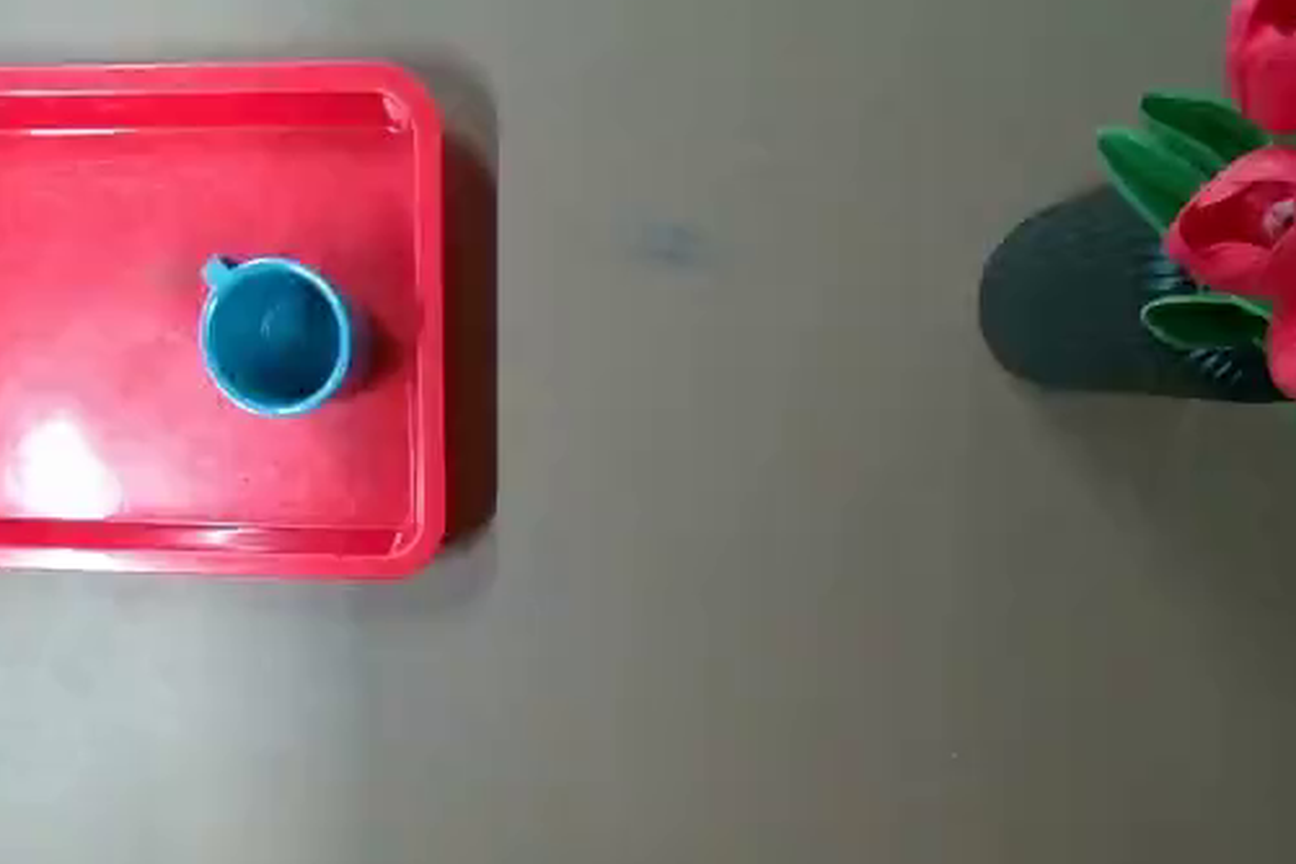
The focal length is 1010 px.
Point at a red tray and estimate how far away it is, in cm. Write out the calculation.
Pixel: (32, 213)
Edges: (135, 68), (135, 567)
Size in pixels = 567 - 68 = 499 px
Actual size ≈ 26.0 cm
Distance from the camera = focal length × actual size / size in pixels = 1010 × 26.0 / 499 = 52.6 cm
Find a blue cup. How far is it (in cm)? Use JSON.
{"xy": [278, 329], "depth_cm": 54.4}
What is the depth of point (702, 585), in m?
0.566
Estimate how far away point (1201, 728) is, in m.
0.557
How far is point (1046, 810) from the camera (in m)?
0.575
